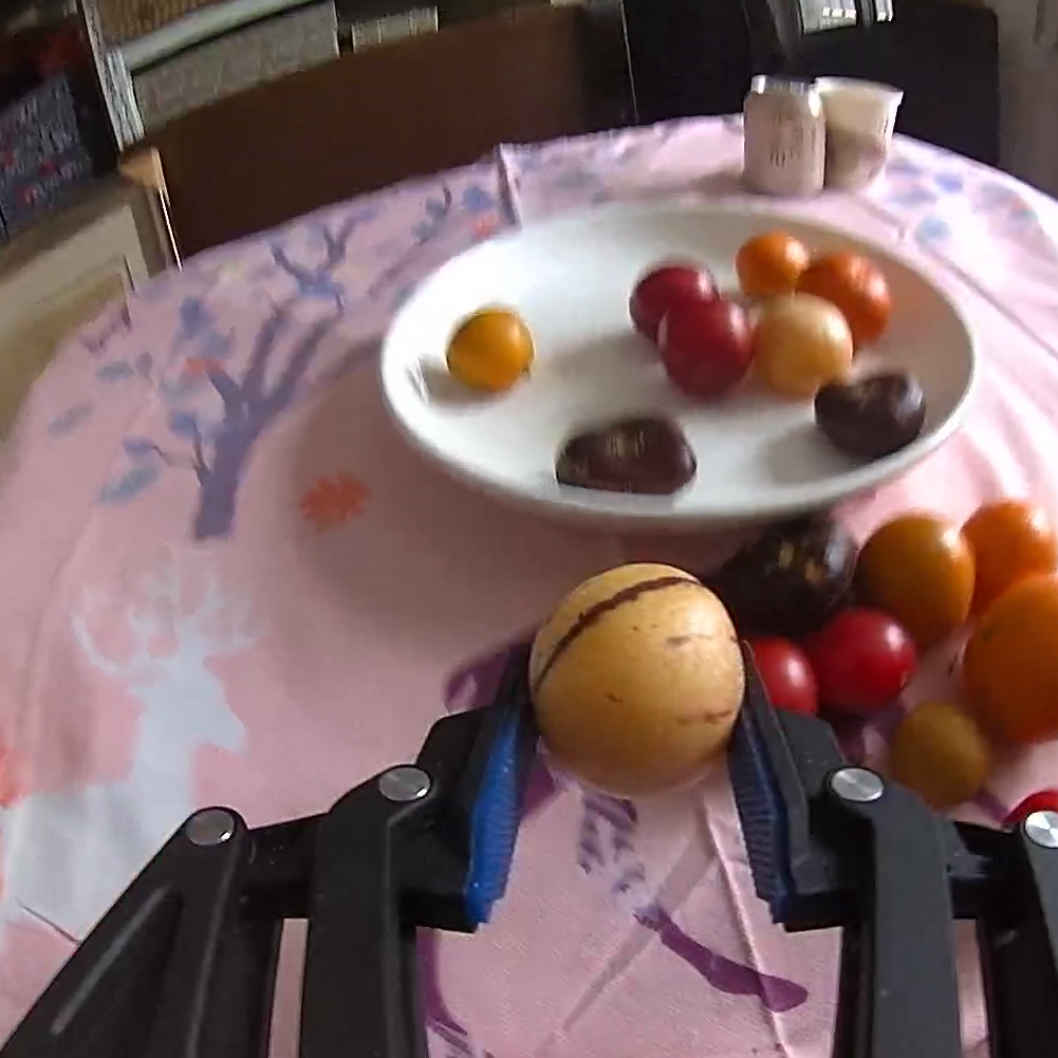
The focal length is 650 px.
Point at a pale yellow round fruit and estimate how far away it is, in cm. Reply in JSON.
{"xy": [637, 675], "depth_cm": 9.2}
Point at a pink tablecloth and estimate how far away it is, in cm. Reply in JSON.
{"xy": [215, 546], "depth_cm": 23.4}
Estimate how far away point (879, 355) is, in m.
0.28
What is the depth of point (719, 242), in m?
0.35
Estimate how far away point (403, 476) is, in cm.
25.7
